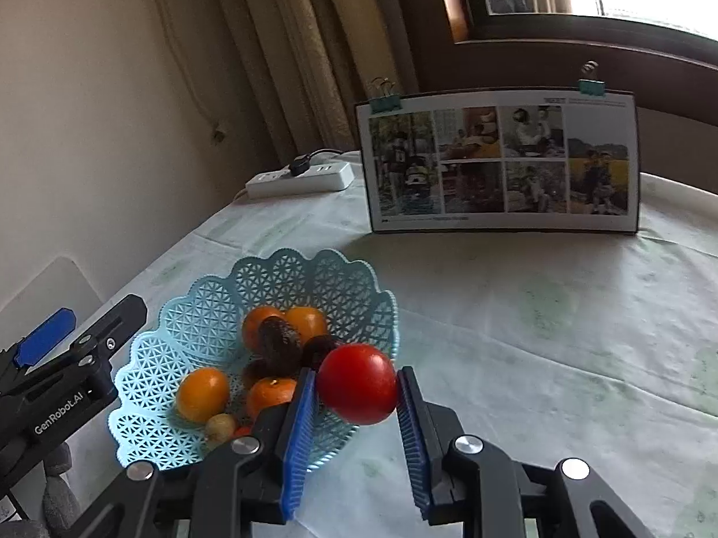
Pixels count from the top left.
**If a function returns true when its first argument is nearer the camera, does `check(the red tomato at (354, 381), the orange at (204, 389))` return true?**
Yes

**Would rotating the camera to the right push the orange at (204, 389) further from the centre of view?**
Yes

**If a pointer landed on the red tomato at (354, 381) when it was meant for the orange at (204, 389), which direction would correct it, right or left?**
Left

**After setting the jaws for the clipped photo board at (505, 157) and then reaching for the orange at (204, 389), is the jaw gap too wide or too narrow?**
Too wide

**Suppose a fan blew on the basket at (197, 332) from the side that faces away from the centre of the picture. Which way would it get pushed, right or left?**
Right

